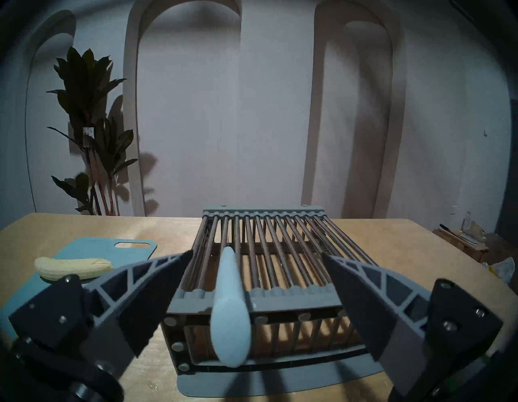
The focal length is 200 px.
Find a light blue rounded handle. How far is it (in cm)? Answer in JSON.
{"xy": [229, 308], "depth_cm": 9.0}
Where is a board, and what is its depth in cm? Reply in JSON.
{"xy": [89, 250], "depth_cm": 33.0}
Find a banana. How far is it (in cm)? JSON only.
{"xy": [74, 267], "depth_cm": 24.4}
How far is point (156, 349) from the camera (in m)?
0.18
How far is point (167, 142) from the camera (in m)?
1.50
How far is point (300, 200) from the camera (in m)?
1.51
